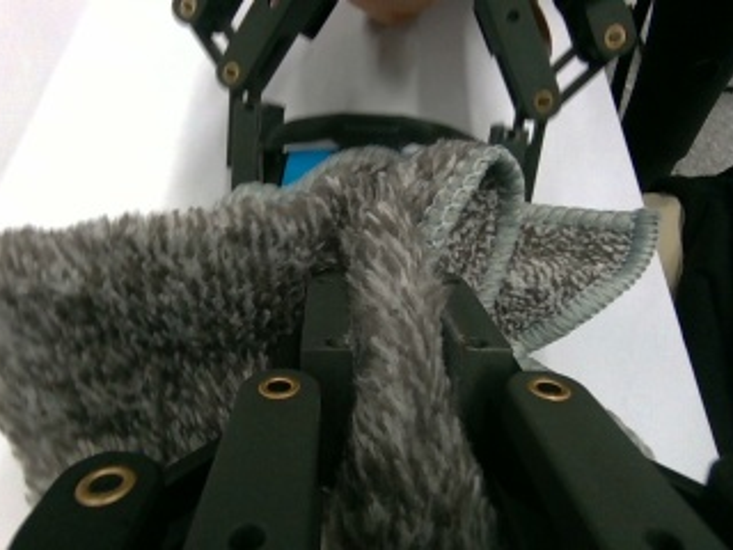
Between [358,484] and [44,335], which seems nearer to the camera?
[358,484]

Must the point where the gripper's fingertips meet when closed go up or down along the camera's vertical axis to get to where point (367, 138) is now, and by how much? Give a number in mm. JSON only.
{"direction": "up", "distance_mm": 49}

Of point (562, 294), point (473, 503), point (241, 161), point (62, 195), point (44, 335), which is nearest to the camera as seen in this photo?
point (473, 503)

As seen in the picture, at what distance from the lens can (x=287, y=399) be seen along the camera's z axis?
0.067 metres

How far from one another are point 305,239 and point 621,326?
0.115m

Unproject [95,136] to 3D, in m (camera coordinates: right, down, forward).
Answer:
(-0.109, -0.056, 0.193)

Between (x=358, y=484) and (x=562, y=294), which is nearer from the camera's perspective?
(x=358, y=484)

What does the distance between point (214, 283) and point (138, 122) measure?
0.135 meters

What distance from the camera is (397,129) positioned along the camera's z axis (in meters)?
0.152

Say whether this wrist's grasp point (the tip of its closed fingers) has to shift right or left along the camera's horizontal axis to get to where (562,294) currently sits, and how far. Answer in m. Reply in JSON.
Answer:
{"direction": "right", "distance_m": 0.043}

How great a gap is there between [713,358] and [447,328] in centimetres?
21.5

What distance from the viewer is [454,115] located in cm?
20.1

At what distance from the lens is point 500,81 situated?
8.30 inches

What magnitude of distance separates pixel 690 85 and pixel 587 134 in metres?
0.247

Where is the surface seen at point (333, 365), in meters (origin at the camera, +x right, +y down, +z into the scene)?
(-0.005, 0.014, 0.075)

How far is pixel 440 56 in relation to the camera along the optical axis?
0.713 ft

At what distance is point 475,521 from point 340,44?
0.673ft

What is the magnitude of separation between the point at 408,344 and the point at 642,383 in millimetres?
110

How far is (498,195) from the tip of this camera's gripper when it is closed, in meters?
0.038

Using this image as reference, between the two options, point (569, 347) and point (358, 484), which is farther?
point (569, 347)

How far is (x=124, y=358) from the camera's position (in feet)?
0.317

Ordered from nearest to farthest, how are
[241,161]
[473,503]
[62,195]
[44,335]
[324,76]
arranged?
[473,503] → [44,335] → [241,161] → [62,195] → [324,76]

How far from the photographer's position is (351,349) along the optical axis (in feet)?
0.251

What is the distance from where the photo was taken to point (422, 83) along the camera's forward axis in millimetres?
209

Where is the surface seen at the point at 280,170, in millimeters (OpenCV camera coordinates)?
(-27, -32, 154)

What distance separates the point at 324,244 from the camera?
9.9cm

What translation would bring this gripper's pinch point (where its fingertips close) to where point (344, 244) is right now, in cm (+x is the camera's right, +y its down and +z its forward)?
(-0.8, -1.4, -1.7)
